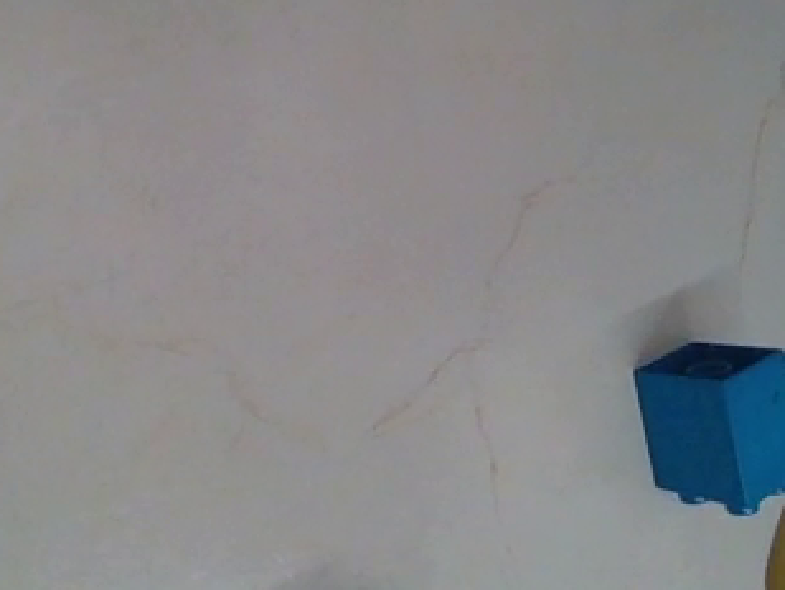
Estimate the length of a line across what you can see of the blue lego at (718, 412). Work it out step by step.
Actual span ≈ 5.0 cm
Edge pixels: (706, 345), (736, 512)
Span in the image = √((736 − 706)² + (512 − 345)²) = 170 px
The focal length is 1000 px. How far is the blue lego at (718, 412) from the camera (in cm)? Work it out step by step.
Distance from the camera = focal length × actual span ÷ span in the image = 1000 × 5.0 ÷ 170 = 29.4 cm
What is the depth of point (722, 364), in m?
0.30
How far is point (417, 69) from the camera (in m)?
0.27
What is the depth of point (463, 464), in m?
0.27
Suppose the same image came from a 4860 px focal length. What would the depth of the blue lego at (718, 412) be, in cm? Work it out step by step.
Distance from the camera = focal length × actual span ÷ span in the image = 4860 × 5.0 ÷ 170 = 142.9 cm
